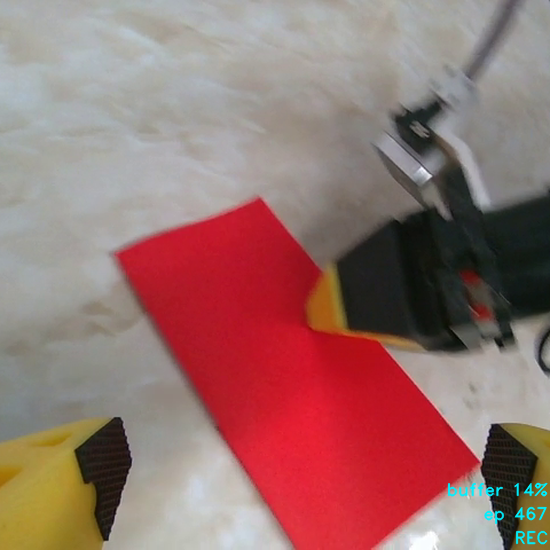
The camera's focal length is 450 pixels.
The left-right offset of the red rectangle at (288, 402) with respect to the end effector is 9 millimetres left.
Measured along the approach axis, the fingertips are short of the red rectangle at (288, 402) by 113 millimetres.
